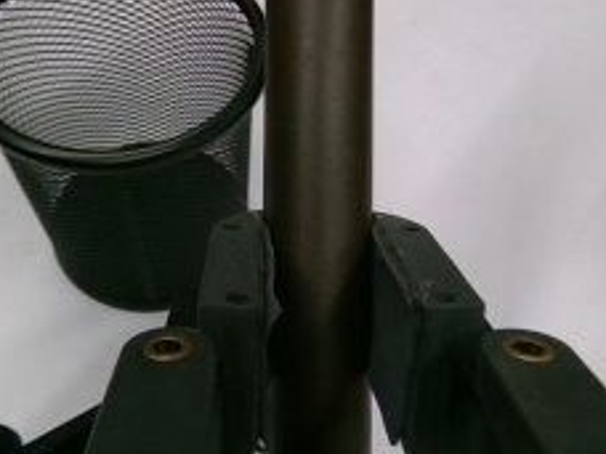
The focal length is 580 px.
which of the spot at <314, 327> and the spot at <187, 272> does the camera see from farther away
spot at <187, 272>
Find the depth of the spot at <562, 227>. I need it in cm.
27
What's the range from the camera to the spot at <437, 343>? I need it in cm.
7
depth from camera for the spot at <320, 123>
I need it in cm.
9
Is the spot at <22, 426> at a shallower depth than the handle located at <317, 211>? Yes or no?
no
The spot at <381, 80> is how far from the camera? I need it in cm.
31
What distance is there between the handle located at <317, 211> and the spot at <381, 80>? I need it in cm.
24
